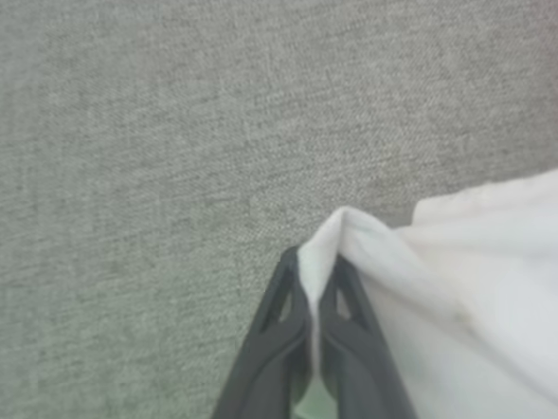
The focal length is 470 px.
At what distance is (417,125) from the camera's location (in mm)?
113

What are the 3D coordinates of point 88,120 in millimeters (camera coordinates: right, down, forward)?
(-52, -25, 135)

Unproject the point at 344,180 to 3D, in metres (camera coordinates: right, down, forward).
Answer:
(0.016, -0.007, 0.113)

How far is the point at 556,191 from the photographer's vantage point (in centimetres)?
9.3

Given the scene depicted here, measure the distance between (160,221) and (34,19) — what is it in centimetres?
8.7

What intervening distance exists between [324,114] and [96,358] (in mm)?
81

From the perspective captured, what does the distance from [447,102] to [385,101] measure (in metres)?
0.016

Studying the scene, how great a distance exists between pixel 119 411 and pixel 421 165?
0.090 meters

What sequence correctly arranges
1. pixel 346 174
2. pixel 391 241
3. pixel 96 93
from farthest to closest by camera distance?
pixel 96 93
pixel 346 174
pixel 391 241

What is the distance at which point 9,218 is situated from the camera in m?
0.130

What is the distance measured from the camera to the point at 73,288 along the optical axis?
0.388ft

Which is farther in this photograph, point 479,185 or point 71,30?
point 71,30

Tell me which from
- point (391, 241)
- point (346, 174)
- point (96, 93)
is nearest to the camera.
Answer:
point (391, 241)

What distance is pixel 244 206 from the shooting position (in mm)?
116

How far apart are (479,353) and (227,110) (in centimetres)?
8.6

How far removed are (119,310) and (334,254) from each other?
0.181ft

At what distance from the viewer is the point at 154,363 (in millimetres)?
108

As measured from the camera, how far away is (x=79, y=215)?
0.125 m

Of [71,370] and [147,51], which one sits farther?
[147,51]

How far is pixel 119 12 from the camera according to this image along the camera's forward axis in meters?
0.149

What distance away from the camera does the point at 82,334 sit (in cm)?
11.4

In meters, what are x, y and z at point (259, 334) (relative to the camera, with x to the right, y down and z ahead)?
(-0.003, 0.021, 0.077)

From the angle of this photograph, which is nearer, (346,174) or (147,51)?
(346,174)
